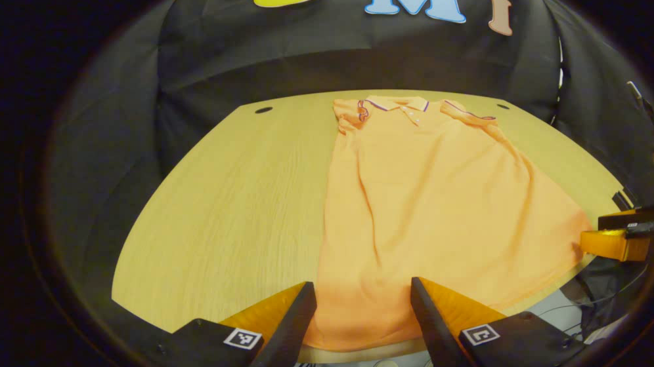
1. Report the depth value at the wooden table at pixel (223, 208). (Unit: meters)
0.260 meters
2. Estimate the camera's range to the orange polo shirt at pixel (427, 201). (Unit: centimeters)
22.4 centimeters
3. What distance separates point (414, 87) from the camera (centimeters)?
68.3 centimeters
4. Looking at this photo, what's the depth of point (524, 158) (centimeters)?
25.1 centimeters
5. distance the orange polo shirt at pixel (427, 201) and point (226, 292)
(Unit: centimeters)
24.6 centimeters
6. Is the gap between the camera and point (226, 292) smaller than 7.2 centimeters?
no
